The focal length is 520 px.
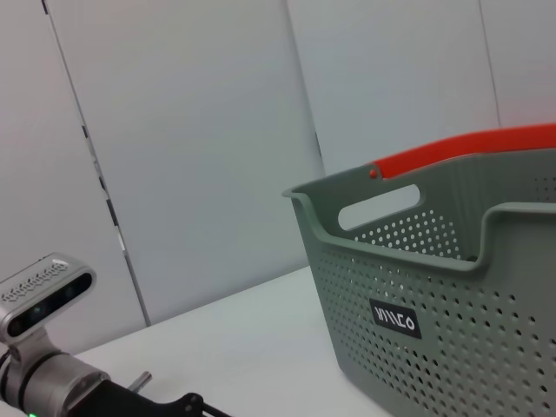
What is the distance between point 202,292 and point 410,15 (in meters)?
0.541

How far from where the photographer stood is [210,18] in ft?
2.826

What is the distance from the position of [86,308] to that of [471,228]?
594 mm

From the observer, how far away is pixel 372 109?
32.06 inches

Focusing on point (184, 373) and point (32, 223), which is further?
point (32, 223)

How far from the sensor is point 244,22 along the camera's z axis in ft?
2.886

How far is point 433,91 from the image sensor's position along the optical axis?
27.99 inches

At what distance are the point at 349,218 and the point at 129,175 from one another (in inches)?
14.93

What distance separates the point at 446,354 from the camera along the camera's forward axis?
0.347 meters

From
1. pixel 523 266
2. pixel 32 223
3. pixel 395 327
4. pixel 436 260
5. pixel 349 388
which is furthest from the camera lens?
pixel 32 223

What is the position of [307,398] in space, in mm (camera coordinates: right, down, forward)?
(23, 185, 520)

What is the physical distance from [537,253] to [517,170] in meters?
0.319

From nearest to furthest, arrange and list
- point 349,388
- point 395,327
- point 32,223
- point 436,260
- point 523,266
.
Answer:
point 523,266 → point 436,260 → point 395,327 → point 349,388 → point 32,223

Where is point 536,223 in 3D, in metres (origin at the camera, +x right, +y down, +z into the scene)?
(0.121, 0.006, 0.255)

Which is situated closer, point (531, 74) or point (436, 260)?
point (436, 260)

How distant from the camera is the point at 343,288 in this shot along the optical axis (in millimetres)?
456

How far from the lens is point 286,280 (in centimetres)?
91.2

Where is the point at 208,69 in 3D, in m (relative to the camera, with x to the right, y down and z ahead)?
(-0.124, -0.232, 0.868)

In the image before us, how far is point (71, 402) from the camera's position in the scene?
40.9 centimetres

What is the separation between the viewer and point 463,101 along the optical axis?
67.5 cm

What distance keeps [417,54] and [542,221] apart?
517 mm

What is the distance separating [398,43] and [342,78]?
0.128 m
